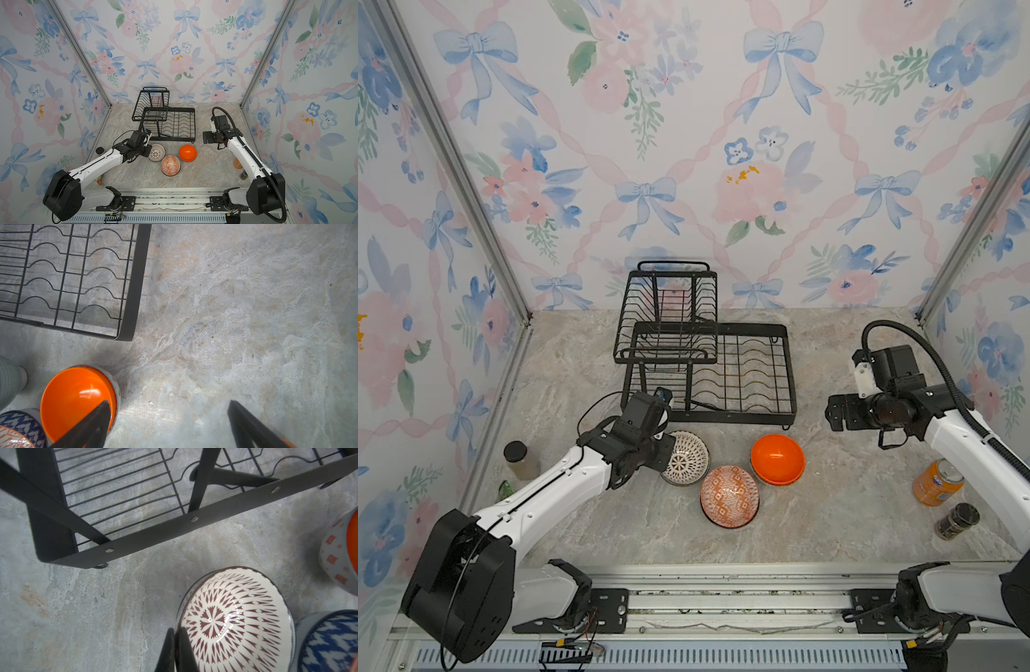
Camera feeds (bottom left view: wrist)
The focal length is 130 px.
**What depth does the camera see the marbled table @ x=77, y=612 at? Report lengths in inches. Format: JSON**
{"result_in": 7.0}

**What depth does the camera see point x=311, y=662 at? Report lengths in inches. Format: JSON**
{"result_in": 4.3}

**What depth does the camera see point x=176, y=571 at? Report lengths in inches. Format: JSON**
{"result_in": 7.3}

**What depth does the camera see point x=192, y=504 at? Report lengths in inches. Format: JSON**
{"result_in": 4.7}

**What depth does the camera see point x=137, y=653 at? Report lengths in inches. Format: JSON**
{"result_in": 6.7}

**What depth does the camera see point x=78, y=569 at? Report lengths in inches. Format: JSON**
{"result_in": 7.3}

